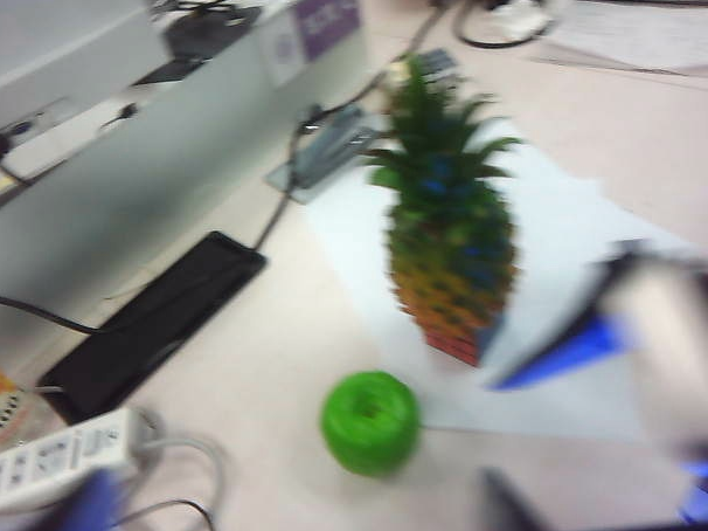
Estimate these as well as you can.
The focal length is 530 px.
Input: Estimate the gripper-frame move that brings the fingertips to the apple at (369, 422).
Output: right 1.0 in / down 8.6 in / forward 8.8 in
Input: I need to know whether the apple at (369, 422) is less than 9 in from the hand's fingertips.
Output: no
